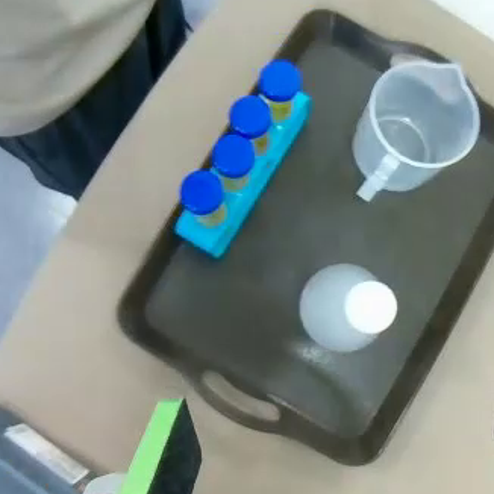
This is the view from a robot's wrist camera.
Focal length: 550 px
In this shot, the vertical image direction of the blue rack near column 215, row 240 with respect to the tray near column 218, row 317 is up.
In image terms, the vertical direction the blue cap near column 279, row 82 must move to reach the tray near column 218, row 317 is down.
